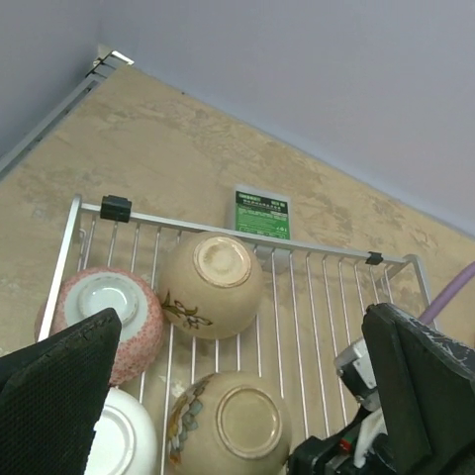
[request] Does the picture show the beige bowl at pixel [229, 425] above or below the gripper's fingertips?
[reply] Below.
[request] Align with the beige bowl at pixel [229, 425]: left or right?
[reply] Left.
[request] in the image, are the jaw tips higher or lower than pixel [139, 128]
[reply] Lower.
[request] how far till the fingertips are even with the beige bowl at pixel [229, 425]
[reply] 4.1 centimeters.
